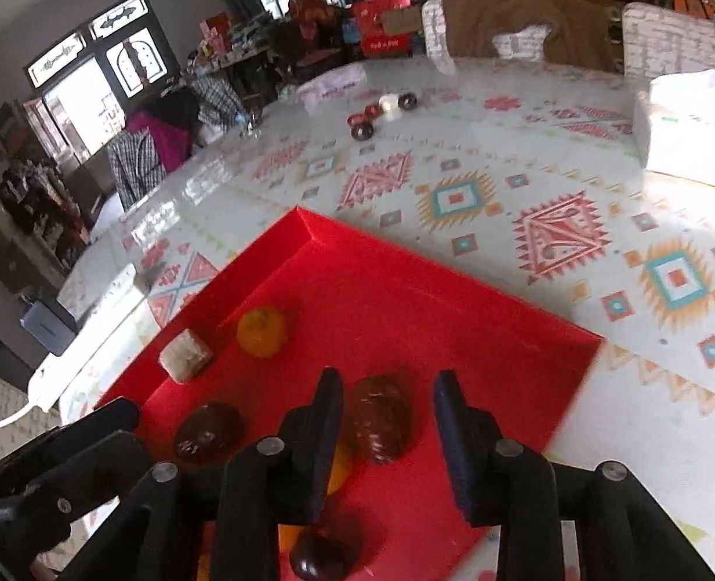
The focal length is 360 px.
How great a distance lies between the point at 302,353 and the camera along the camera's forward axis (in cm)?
21.8

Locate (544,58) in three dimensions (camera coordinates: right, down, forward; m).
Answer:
(0.404, -0.518, 0.586)

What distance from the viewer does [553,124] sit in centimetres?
31.3

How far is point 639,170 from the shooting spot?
22.9 centimetres

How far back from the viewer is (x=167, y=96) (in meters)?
0.853

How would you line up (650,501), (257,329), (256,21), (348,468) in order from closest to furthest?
(650,501) → (348,468) → (257,329) → (256,21)

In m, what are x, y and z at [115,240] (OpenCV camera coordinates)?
(-0.422, -0.084, 0.511)

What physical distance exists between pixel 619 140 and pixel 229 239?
41.8 cm

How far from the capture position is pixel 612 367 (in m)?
0.148

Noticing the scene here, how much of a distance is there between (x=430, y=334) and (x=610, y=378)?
4.10 inches

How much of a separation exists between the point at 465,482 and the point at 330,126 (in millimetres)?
499

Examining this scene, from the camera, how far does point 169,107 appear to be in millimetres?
855

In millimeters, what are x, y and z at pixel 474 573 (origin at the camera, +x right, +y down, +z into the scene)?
(47, 123, 111)

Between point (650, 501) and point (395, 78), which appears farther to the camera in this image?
point (395, 78)

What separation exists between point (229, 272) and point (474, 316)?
174 mm

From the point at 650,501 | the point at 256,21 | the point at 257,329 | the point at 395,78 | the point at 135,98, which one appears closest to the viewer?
the point at 650,501

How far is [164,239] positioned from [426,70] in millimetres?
527

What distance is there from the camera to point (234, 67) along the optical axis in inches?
123.76

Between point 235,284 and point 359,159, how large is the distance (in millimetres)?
202

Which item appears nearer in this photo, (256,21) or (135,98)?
(256,21)

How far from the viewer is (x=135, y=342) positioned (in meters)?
0.297

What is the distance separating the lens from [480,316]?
7.37 inches

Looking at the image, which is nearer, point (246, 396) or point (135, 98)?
point (246, 396)
